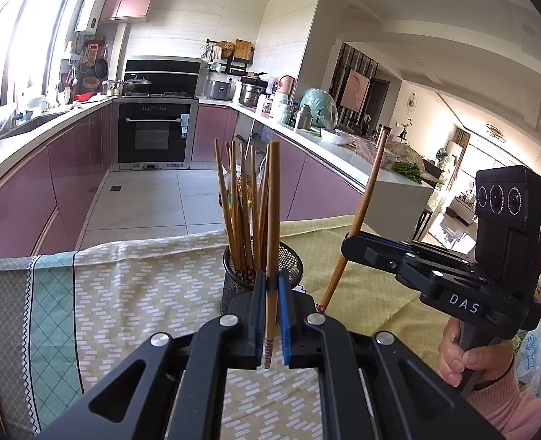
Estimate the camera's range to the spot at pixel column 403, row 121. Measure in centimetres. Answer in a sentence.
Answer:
The estimated depth of the spot at pixel column 403, row 121 from the camera is 391.7 cm.
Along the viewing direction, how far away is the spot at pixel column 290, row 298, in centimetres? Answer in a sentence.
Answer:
The range from the camera to the spot at pixel column 290, row 298 is 9.3 cm.
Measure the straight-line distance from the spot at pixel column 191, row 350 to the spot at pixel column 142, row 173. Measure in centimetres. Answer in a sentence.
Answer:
As the crow flies, the spot at pixel column 191, row 350 to the spot at pixel column 142, row 173 is 243.4 cm.
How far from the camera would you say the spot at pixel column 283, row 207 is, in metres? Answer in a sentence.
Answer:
The spot at pixel column 283, row 207 sits 1.295 m from the camera.
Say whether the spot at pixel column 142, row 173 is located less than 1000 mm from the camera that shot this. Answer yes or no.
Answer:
No.
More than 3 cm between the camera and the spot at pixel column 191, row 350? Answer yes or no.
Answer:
Yes.
